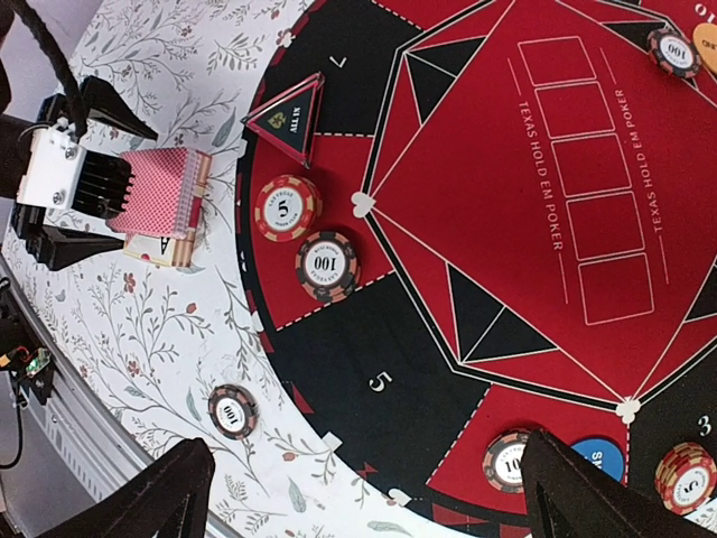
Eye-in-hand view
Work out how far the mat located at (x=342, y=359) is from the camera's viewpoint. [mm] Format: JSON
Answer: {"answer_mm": 233}
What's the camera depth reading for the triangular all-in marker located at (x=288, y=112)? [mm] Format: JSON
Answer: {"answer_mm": 250}
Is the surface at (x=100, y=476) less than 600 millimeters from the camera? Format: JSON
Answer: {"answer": true}
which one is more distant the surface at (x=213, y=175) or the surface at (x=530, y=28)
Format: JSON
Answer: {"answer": "surface at (x=213, y=175)"}
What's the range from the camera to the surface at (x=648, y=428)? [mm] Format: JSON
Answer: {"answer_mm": 172}
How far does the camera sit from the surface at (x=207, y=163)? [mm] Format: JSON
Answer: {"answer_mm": 272}
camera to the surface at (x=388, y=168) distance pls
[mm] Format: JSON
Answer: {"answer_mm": 231}
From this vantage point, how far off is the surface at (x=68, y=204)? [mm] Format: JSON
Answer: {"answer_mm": 162}
